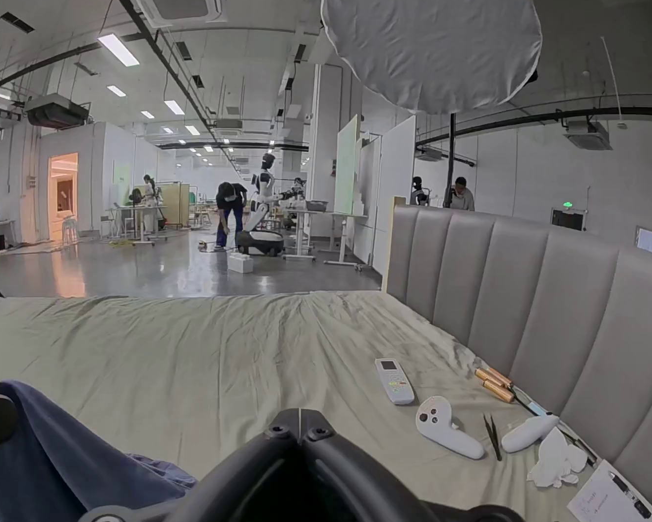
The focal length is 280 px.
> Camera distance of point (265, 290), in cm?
About 258.8cm.
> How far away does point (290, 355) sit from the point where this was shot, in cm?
It's 58.5cm away.
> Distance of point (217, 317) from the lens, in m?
Roughly 0.739m from the viewpoint.
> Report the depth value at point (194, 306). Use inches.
That's 31.7in.
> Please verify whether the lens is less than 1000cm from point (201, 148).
yes
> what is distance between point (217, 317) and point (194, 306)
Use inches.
Around 4.9in.
